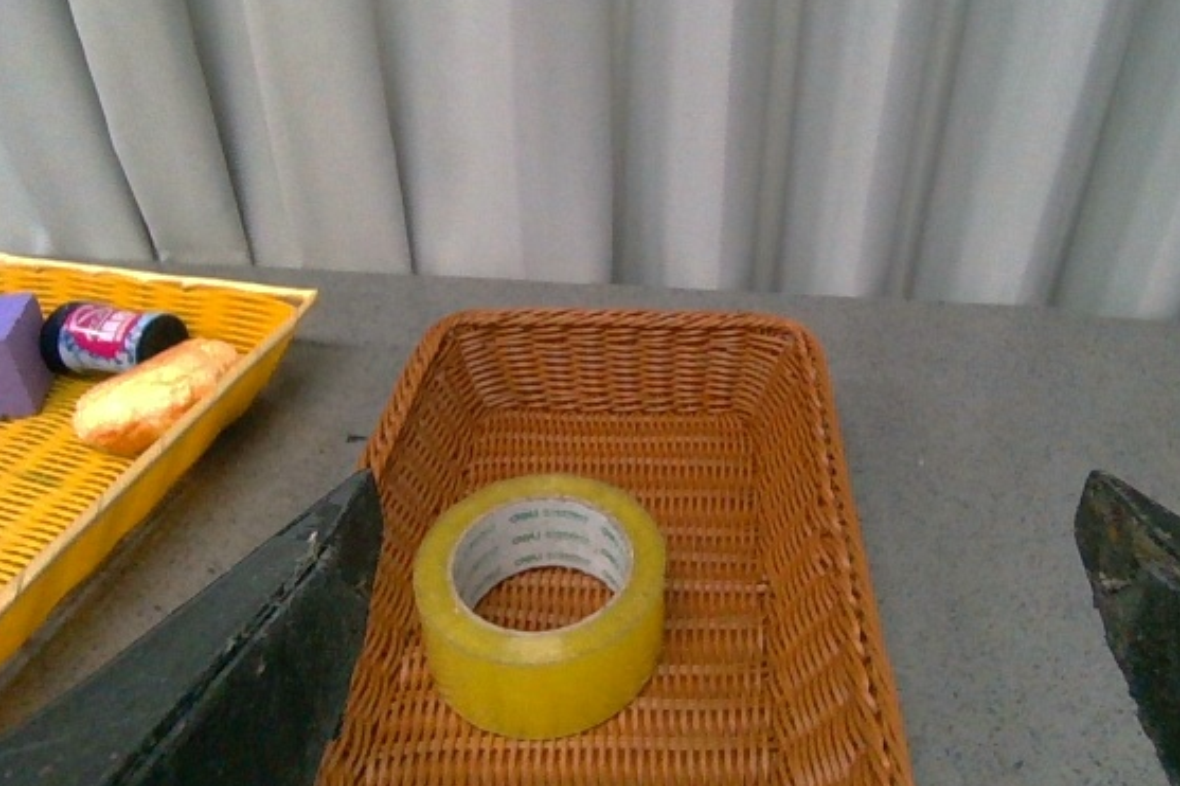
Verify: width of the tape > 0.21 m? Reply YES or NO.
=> NO
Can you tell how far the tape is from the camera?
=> 0.33 m
